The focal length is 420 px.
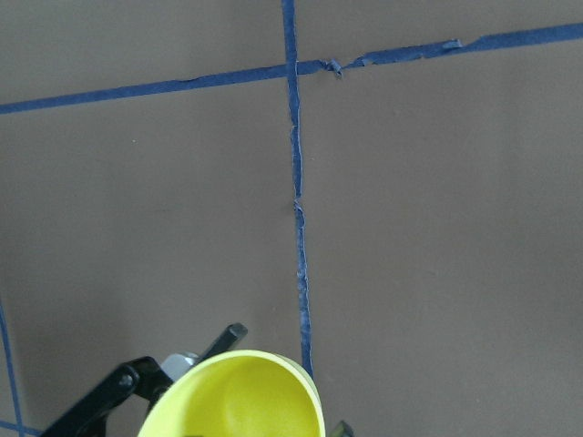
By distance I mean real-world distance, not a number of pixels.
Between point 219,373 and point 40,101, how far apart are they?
38.1 centimetres

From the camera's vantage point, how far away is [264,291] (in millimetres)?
381

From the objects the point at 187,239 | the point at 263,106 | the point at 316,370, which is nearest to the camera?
the point at 263,106

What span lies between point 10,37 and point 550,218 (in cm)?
53.2

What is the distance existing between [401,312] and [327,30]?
23.0cm

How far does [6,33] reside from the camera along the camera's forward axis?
1.442ft

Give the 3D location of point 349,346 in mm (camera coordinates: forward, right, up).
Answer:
(361, 49, -111)

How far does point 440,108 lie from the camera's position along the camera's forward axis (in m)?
0.305

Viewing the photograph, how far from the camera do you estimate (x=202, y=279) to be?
1.319 ft

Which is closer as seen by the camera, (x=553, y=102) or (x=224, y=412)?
(x=224, y=412)

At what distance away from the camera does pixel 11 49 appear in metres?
0.441

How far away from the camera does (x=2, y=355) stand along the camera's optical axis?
52.2 cm

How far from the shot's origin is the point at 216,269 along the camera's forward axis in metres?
0.395

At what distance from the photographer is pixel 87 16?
40.1 centimetres

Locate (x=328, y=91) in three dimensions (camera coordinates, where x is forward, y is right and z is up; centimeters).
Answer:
(33.1, 2.8, 9.9)

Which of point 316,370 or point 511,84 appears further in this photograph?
point 316,370

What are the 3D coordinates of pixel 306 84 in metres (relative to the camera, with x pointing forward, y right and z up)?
(0.337, 0.011, 0.106)

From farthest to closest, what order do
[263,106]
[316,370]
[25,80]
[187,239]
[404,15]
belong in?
[25,80]
[187,239]
[316,370]
[263,106]
[404,15]

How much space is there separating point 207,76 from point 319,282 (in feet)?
0.669

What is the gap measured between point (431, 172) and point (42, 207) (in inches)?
15.96

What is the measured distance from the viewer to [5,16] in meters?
0.437

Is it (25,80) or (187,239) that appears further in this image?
(25,80)

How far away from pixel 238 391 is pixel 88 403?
71 mm
